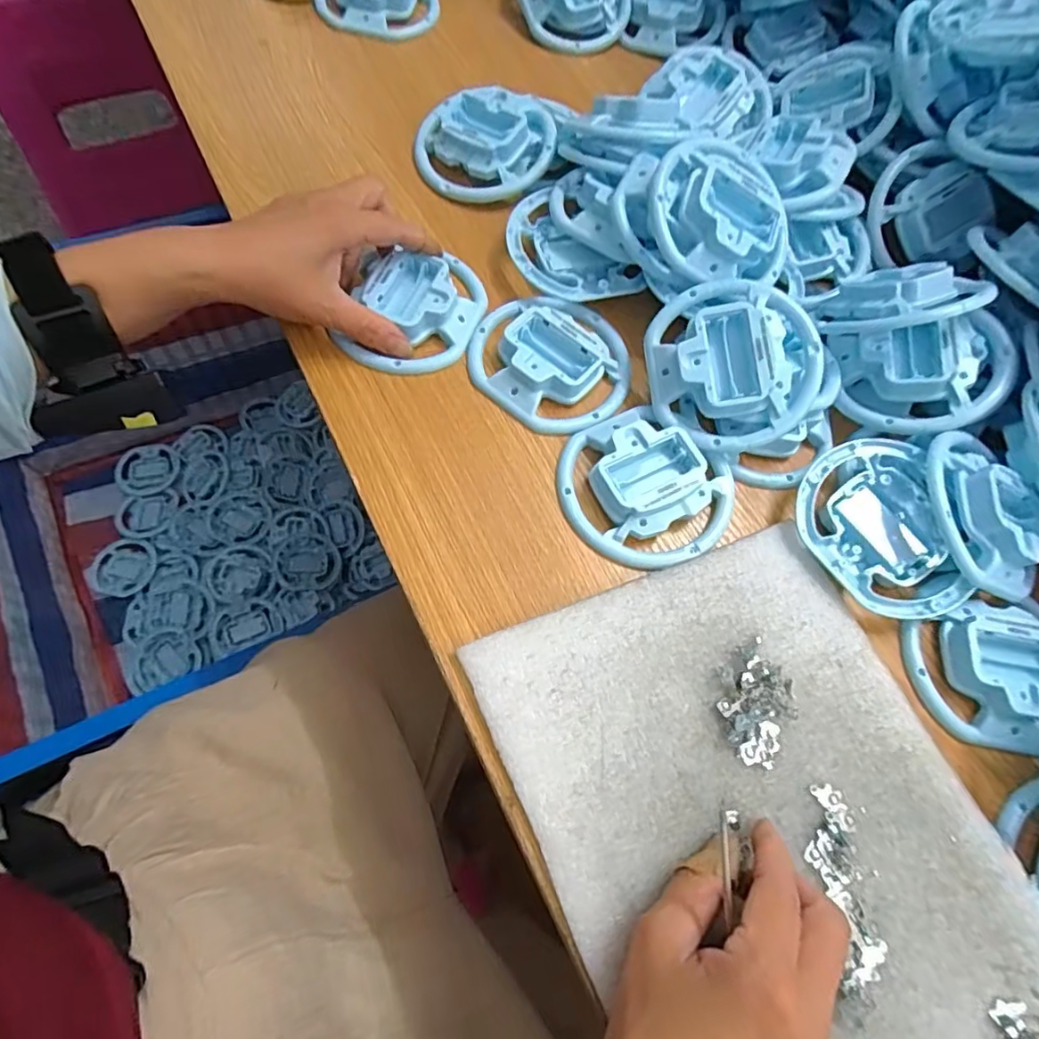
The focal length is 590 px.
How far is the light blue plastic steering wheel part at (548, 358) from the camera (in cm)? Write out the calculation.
Opposite edges: (466, 365), (629, 365)
Actual size ~ 10.3 cm
Apparent size = 629 - 466 = 163 px
Distance from the camera = focal length * actual size / apparent size = 590 * 10.3 / 163 = 37.3 cm
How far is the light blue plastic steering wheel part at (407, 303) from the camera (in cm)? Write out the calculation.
Opposite edges: (445, 252), (384, 372)
Actual size ~ 8.7 cm
Apparent size = sqrt((445 - 384)**2 + (372 - 252)**2) = 135 px
Distance from the camera = focal length * actual size / apparent size = 590 * 8.7 / 135 = 38.0 cm
